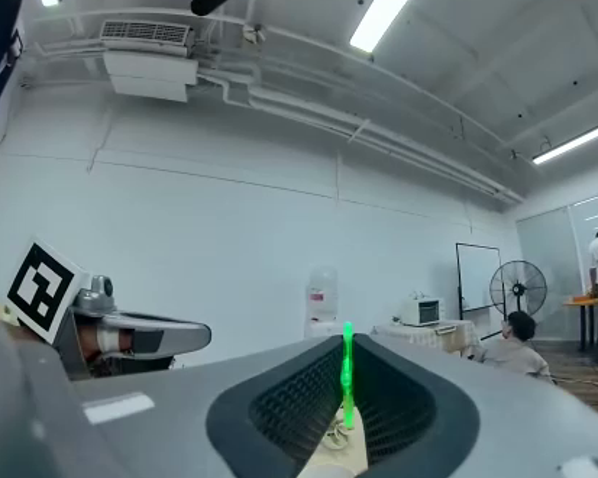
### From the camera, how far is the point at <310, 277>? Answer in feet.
6.5 ft

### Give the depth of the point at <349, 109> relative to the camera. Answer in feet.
8.1 ft

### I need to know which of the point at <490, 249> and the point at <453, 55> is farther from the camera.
The point at <490, 249>

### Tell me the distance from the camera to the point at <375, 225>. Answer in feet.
7.9 ft

